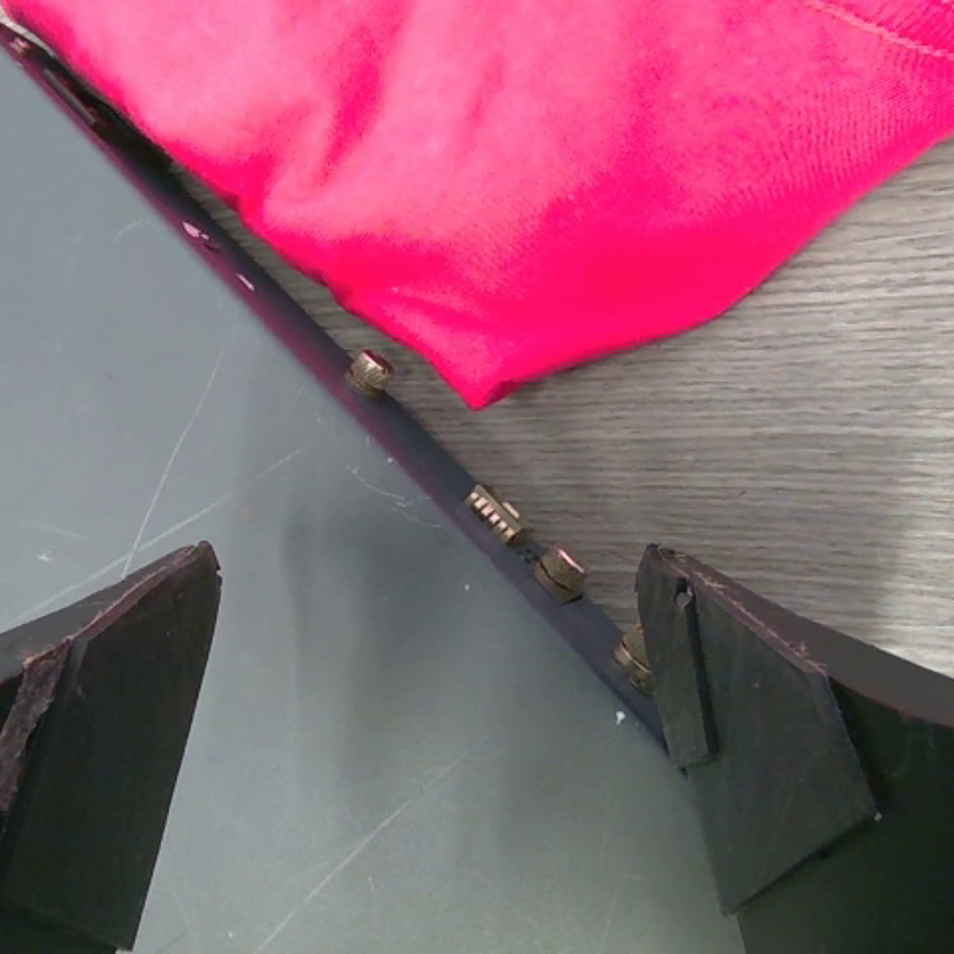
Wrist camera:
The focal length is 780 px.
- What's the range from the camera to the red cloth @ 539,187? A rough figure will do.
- 18 centimeters
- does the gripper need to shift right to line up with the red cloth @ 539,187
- Yes
